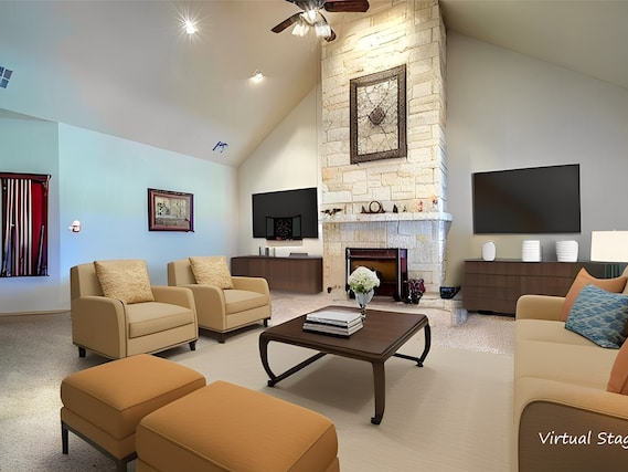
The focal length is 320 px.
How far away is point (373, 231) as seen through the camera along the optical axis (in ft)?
16.4

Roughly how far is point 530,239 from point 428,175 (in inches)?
65.7

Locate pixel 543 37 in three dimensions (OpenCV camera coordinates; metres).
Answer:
(2.80, -2.42, 3.90)

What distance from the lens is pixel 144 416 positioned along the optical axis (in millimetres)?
1456

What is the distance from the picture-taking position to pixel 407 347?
3.18 m

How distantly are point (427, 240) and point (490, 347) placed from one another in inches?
69.8

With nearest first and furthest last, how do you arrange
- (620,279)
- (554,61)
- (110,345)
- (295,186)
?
(620,279) → (110,345) → (554,61) → (295,186)

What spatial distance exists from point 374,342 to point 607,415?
3.95 feet

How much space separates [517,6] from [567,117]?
62.9 inches

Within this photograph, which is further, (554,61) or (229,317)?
(554,61)

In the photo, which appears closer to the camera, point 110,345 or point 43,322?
point 110,345

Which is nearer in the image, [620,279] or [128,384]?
[128,384]

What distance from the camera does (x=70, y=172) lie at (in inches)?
187

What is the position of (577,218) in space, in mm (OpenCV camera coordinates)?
(3448, -229, 4176)

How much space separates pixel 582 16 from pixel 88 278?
559 centimetres

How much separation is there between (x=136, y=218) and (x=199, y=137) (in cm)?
186

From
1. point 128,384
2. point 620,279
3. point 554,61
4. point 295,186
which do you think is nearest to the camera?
point 128,384

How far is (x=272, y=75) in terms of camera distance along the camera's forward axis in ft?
18.6

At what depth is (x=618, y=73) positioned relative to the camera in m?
3.75

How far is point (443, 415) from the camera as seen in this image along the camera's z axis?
198 cm

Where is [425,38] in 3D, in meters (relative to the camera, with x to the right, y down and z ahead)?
(1.57, -2.78, 4.54)

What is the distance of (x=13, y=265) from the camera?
4410mm

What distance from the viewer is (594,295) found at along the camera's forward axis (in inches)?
82.7
